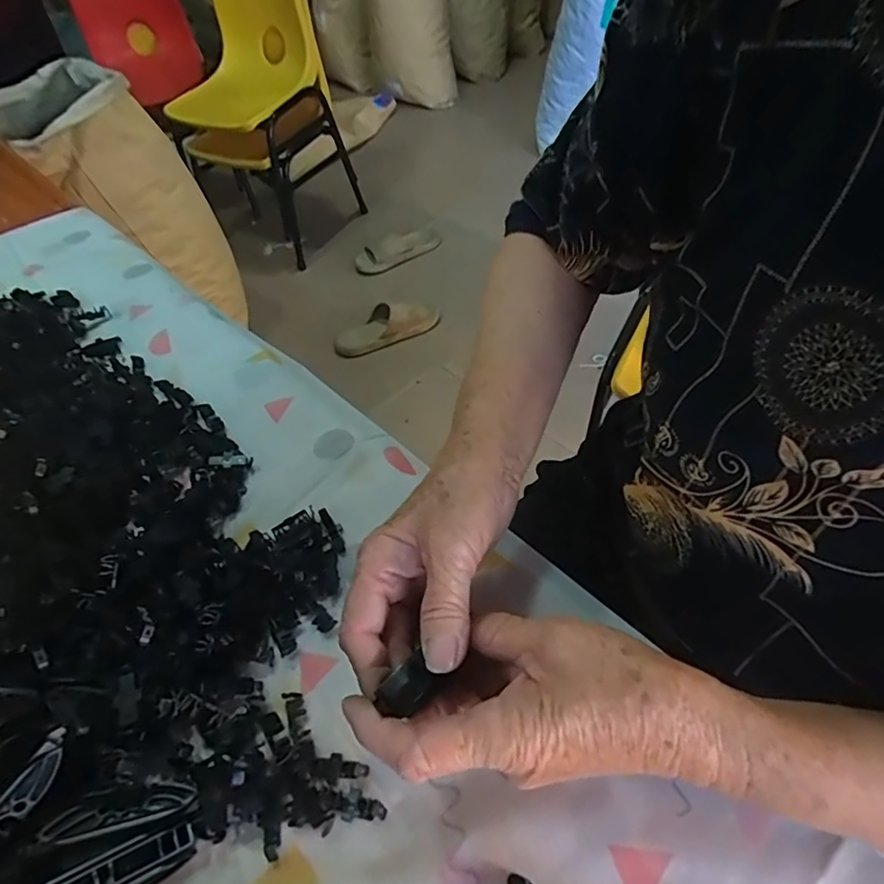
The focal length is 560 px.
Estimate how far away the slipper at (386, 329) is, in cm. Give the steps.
Edges: (334, 349), (437, 310)
Physical span across the view ≈ 28.6 cm
Span in pixels = √((437 - 334)² + (349 - 310)²) = 110 px
Depth = focal length × physical span / span in pixels = 560 × 28.6 / 110 = 145.6 cm
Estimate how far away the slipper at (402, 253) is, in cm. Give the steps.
Edges: (355, 269), (436, 232)
Physical span across the view ≈ 26.6 cm
Span in pixels = √((436 - 355)² + (269 - 232)²) = 89 px
Depth = focal length × physical span / span in pixels = 560 × 26.6 / 89 = 167.4 cm
